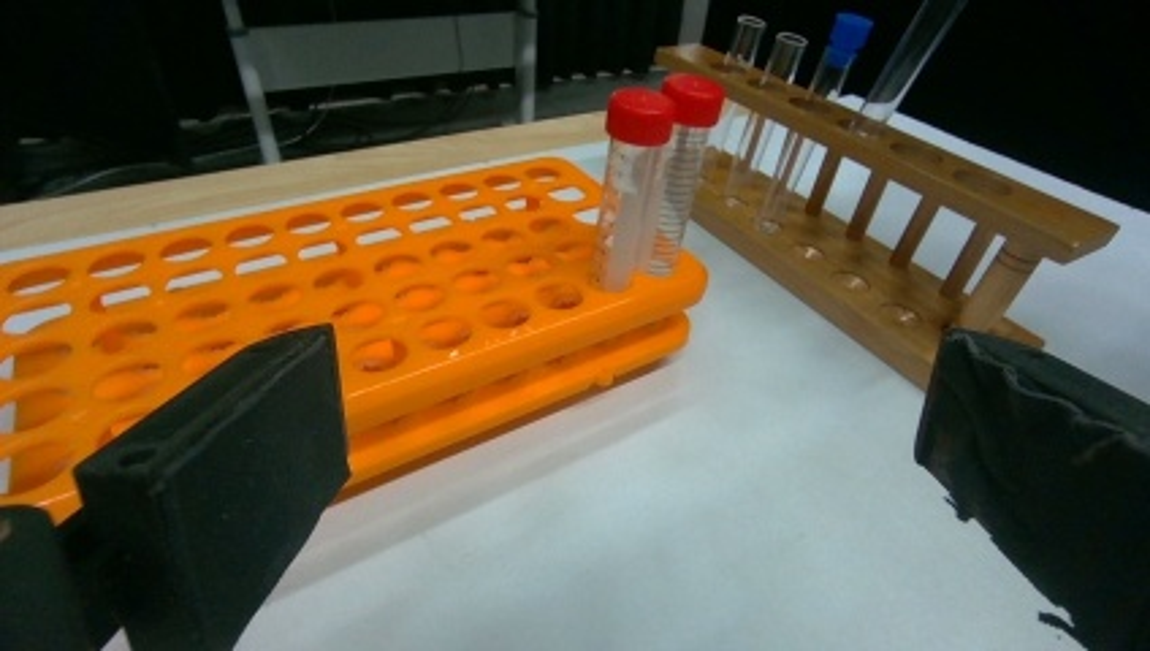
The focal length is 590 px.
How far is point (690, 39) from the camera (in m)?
2.618
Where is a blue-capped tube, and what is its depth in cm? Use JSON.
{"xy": [844, 42], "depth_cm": 27.0}
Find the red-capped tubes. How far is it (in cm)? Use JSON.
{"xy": [652, 174], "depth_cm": 19.2}
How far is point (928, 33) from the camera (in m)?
0.235
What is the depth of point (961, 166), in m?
0.248
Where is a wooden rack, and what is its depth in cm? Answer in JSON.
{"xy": [947, 204], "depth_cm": 23.5}
